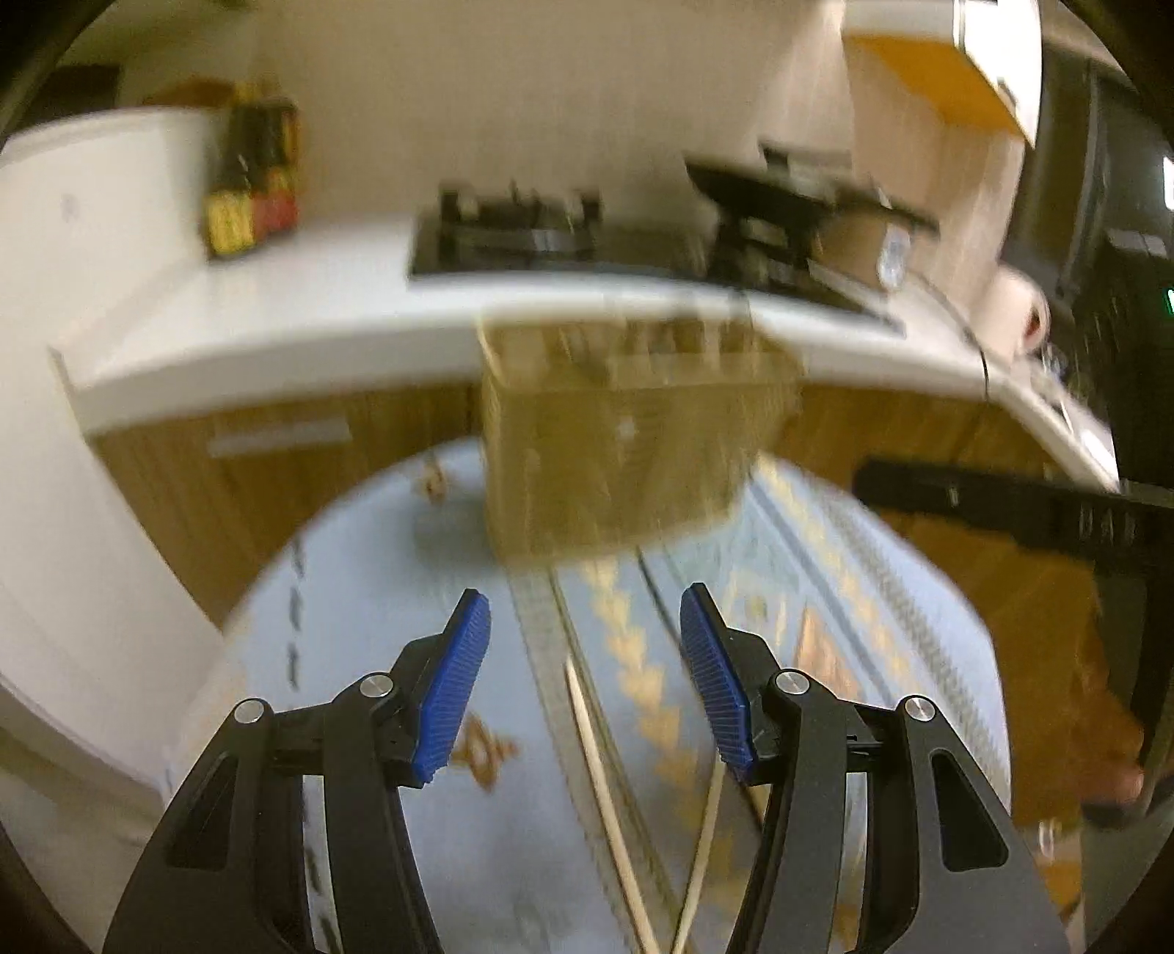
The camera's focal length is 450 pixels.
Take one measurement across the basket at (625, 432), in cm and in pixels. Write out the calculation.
Real span ≈ 14.6 cm
Edges: (639, 320), (648, 542)
Span in pixels = √((648 − 639)² + (542 − 320)²) = 222 px
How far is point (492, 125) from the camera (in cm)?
62.2
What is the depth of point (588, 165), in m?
0.729
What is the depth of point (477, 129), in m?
0.618
